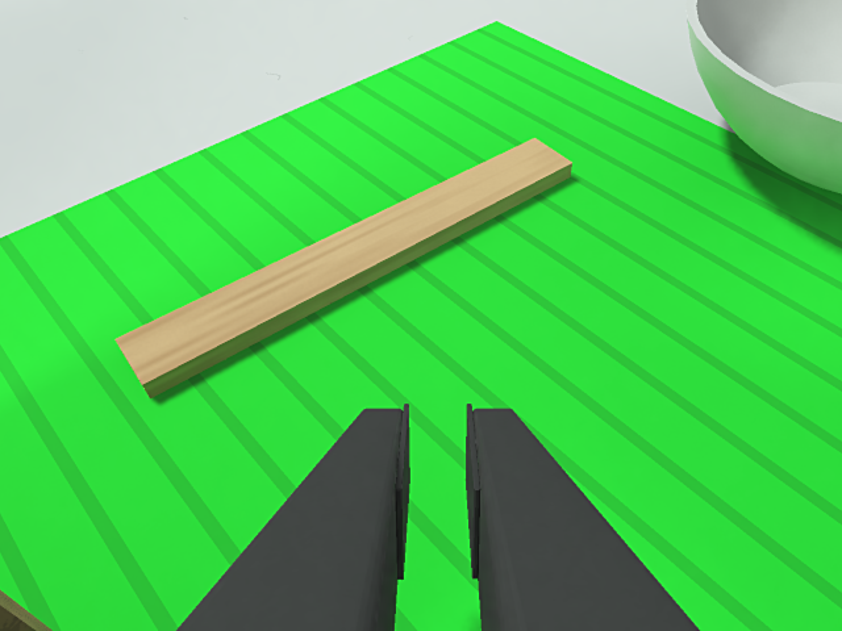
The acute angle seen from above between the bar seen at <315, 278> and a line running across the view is 37°.
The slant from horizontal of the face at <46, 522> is 0°.
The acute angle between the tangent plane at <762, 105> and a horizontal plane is 69°.
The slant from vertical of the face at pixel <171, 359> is 89°.
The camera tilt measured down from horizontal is 48°.
